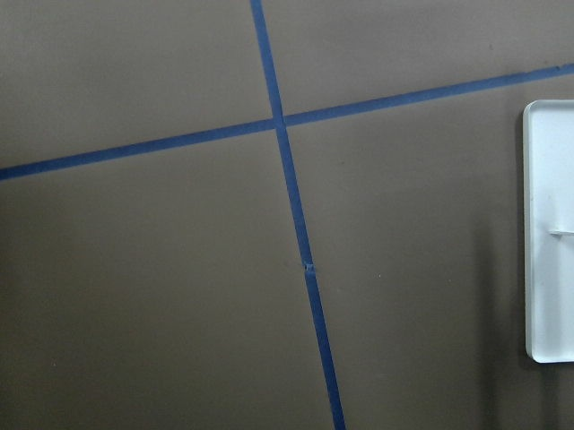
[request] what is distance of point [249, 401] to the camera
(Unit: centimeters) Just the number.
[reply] 38.0
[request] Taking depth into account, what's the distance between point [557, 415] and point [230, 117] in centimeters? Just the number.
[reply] 41.3
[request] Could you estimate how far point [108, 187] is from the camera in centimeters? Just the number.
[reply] 37.2
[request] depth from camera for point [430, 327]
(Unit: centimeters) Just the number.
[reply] 38.6
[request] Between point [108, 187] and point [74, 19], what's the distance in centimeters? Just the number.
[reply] 15.2
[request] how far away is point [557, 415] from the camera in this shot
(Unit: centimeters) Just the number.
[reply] 39.1
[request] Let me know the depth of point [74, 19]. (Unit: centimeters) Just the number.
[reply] 36.9
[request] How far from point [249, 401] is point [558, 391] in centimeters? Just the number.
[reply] 29.0
